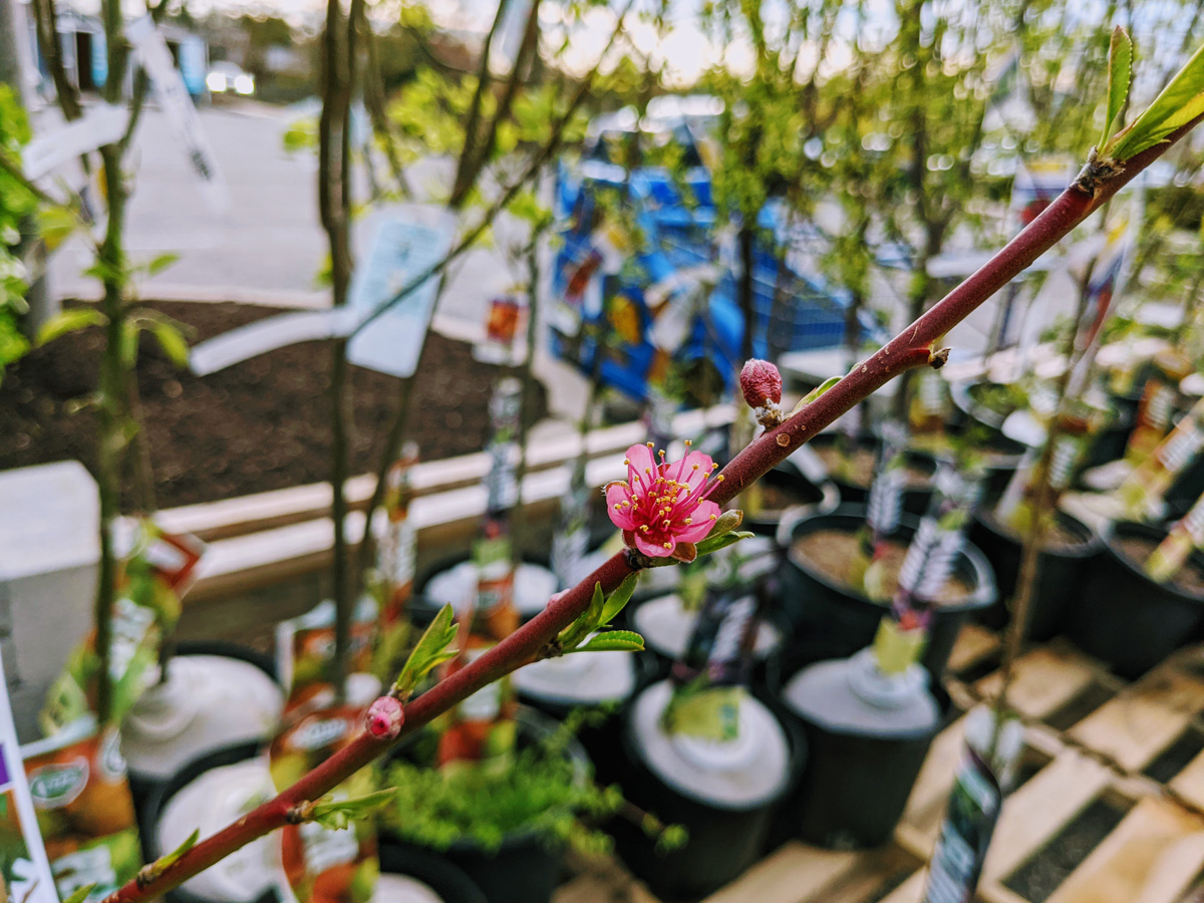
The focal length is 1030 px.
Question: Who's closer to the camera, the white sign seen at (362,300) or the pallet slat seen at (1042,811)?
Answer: white sign

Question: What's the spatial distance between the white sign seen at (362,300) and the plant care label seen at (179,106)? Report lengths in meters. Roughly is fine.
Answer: 0.18

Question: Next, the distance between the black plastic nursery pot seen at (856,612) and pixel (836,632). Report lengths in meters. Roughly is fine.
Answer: 0.05

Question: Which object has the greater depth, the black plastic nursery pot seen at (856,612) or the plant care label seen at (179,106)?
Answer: black plastic nursery pot

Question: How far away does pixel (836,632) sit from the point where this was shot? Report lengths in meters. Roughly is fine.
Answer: 1.28

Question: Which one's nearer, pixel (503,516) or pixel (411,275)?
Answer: pixel (411,275)

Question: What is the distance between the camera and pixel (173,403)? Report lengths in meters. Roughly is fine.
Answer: 1.55

